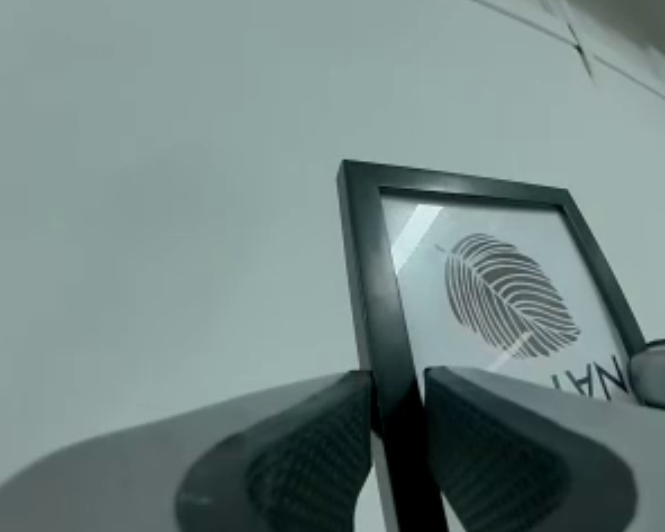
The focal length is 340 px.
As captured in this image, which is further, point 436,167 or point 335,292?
point 436,167

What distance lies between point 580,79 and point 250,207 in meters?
1.09

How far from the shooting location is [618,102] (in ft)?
2.77

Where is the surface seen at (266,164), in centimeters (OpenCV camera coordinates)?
(-10.6, -15.4, 51.2)

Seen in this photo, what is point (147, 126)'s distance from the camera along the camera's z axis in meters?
0.48

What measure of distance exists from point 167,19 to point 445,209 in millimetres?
682

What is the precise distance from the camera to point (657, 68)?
1.11m

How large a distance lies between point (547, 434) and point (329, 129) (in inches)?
21.99

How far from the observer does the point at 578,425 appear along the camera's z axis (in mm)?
63

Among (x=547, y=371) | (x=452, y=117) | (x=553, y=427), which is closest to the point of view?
(x=553, y=427)

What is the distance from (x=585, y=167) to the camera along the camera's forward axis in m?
0.70

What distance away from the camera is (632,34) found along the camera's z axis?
3.737 feet

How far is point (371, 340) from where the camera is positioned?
128mm

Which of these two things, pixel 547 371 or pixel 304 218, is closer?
pixel 547 371

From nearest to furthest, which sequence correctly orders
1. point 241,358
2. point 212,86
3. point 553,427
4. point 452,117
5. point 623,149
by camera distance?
point 553,427, point 241,358, point 212,86, point 452,117, point 623,149

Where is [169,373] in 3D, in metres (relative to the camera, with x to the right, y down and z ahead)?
(-0.210, 0.142, 0.430)

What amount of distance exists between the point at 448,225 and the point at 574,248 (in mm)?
83

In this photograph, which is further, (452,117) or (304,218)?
(452,117)

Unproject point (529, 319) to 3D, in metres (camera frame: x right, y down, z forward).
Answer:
(0.090, 0.028, 0.142)

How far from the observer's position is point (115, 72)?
482 mm

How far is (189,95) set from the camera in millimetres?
504

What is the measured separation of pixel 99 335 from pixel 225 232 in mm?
218

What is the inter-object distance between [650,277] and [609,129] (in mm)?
483
